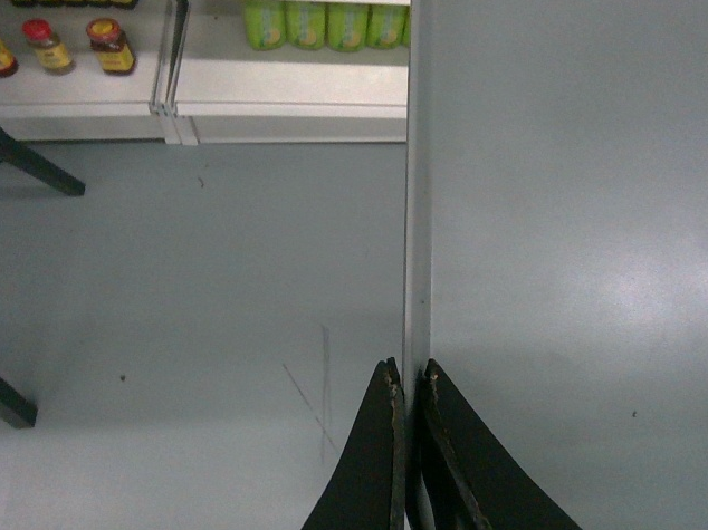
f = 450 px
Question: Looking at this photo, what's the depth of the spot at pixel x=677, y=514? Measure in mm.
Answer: Estimated at 98 mm.

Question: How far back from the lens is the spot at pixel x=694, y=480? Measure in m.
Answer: Close to 0.102 m.

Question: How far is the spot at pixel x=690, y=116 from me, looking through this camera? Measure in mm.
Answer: Roughly 130 mm.

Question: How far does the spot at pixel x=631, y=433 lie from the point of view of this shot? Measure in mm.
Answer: Approximately 101 mm.

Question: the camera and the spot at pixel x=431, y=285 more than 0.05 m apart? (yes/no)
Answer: yes

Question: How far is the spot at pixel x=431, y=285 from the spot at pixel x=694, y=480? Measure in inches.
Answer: About 3.0 in, straight-line.

